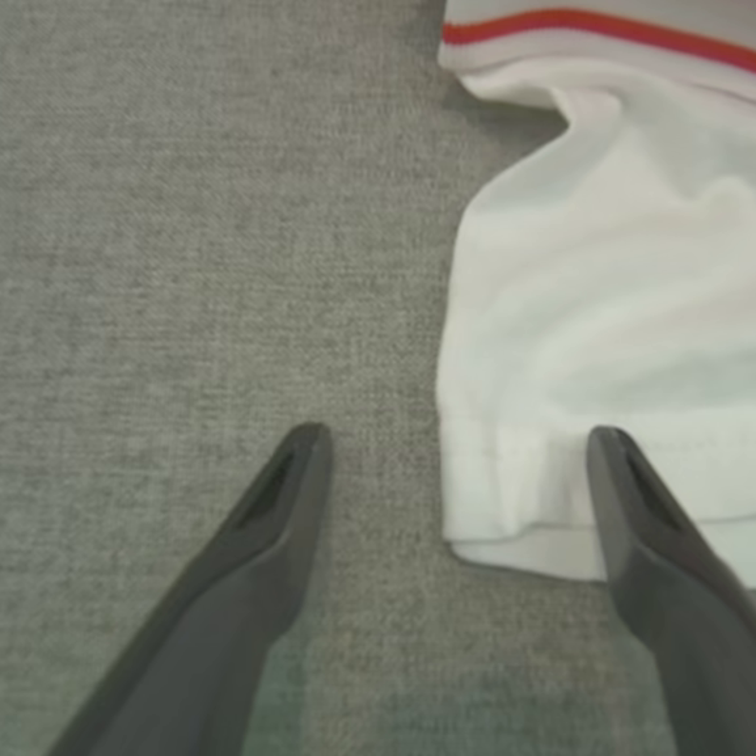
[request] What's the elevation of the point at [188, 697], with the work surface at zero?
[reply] 2.8 cm
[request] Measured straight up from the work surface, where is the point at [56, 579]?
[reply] 0.0 cm
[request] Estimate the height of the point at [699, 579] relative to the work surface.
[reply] 2.3 cm
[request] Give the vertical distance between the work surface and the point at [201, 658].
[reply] 2.7 cm
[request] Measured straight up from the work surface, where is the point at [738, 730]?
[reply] 3.1 cm
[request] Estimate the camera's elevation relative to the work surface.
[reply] 9.9 cm
